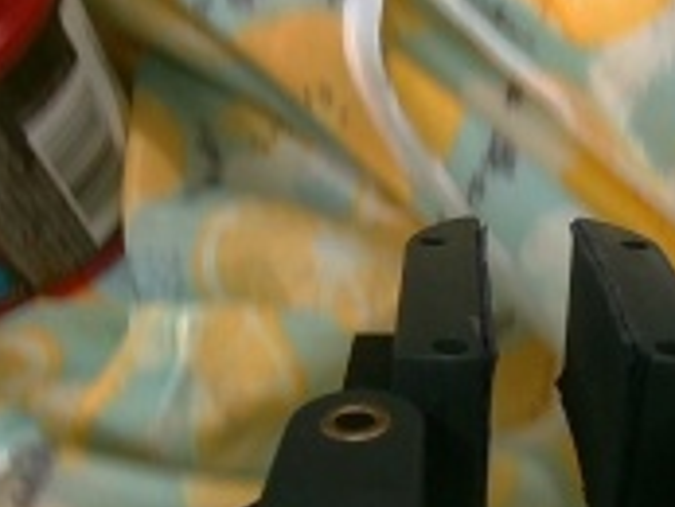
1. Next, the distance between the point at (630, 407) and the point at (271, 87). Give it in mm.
Approximately 101 mm
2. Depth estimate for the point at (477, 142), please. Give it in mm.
Approximately 135 mm
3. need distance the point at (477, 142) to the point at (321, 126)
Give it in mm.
Approximately 31 mm
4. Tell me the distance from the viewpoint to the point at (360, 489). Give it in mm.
Approximately 64 mm
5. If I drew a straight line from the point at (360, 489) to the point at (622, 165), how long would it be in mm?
Approximately 76 mm
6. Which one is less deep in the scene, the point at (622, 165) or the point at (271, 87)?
The point at (622, 165)
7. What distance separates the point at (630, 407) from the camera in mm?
Approximately 74 mm
